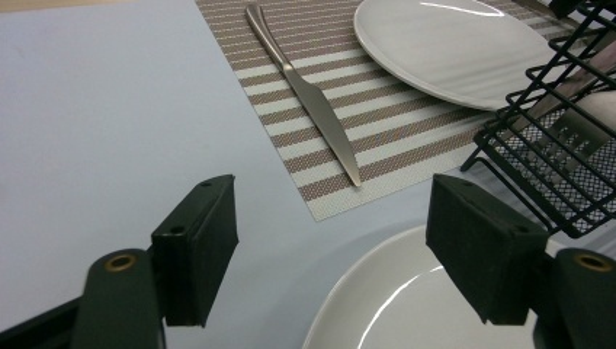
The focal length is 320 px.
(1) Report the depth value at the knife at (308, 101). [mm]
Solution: It's about 242 mm away.
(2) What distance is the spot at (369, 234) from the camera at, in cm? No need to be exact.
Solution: Around 19 cm.
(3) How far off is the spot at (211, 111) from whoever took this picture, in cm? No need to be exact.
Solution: It's 23 cm away.
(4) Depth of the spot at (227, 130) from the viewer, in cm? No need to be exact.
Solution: Maybe 22 cm.
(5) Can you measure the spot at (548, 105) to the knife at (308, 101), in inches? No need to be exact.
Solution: Approximately 6 in.
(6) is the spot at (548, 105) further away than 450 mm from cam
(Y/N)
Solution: N
